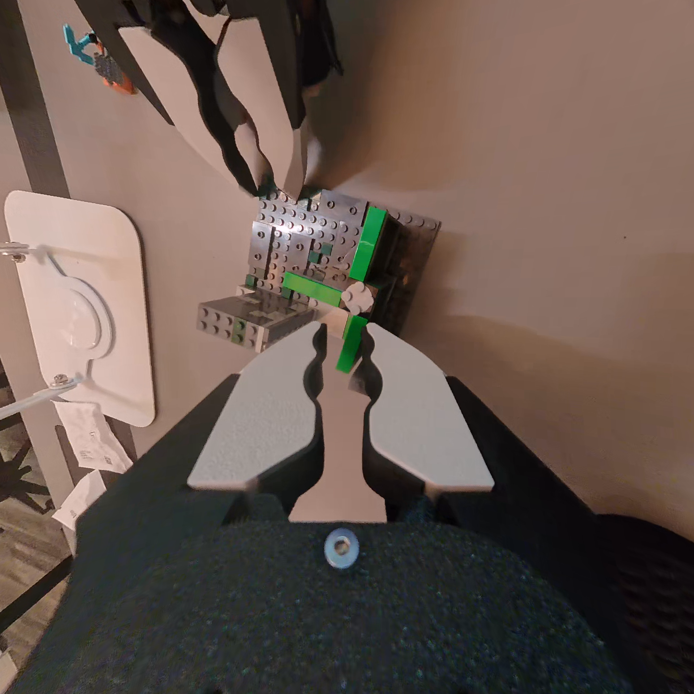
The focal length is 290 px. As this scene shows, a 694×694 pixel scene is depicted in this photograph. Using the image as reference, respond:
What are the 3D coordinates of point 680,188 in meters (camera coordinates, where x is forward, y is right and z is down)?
(0.151, 0.173, -0.082)

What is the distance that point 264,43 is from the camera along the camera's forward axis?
119mm

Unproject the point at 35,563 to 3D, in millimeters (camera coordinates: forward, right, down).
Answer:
(2311, -2474, 1717)

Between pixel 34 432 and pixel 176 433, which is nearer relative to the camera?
pixel 176 433

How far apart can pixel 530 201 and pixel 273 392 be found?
0.18m

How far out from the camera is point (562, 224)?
16.9cm

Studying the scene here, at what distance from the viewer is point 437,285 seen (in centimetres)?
19.9

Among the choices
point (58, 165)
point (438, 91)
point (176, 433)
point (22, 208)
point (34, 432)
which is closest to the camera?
point (176, 433)

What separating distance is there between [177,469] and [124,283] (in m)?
0.28

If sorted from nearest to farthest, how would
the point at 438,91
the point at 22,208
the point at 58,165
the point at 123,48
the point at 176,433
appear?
the point at 176,433 < the point at 123,48 < the point at 438,91 < the point at 58,165 < the point at 22,208

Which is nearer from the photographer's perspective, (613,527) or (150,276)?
(613,527)

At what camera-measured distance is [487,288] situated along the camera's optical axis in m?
0.19

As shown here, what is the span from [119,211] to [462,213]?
27.9 cm

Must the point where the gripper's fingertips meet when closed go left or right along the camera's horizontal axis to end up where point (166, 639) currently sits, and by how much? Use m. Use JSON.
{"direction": "left", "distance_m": 0.023}

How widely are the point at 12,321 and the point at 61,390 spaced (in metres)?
0.13

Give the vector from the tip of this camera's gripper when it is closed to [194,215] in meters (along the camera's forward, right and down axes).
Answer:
(0.093, -0.123, -0.097)

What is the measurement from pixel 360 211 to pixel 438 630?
0.668ft

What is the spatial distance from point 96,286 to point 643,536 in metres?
0.49

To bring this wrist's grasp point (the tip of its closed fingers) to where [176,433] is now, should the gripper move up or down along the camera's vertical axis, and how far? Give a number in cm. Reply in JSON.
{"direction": "down", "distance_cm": 3.1}

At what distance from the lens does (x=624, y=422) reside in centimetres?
19.1

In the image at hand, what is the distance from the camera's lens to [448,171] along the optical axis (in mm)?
178

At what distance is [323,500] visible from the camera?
28.8 centimetres

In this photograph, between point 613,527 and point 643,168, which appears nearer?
point 643,168

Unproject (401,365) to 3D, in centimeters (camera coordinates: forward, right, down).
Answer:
(9.9, 1.9, 0.6)

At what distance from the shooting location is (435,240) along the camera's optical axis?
192mm

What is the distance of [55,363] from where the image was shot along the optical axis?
335 mm

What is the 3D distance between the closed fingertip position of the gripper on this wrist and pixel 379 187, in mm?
110
